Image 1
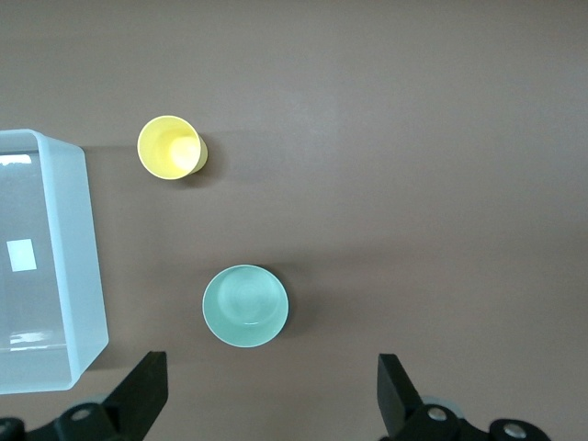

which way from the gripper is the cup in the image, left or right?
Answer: Left
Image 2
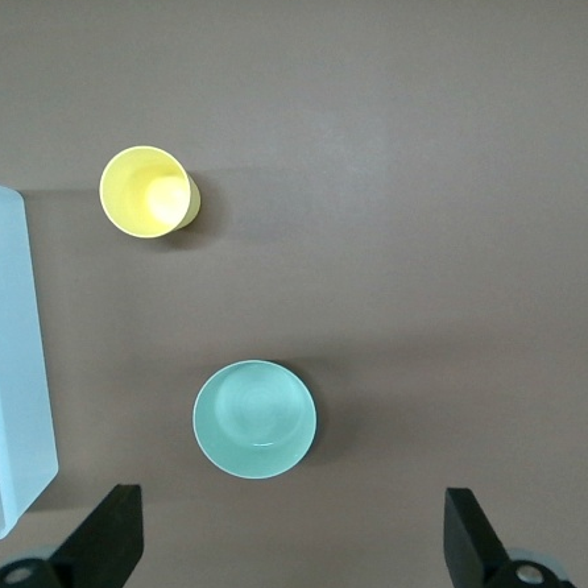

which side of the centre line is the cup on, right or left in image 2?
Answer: Left
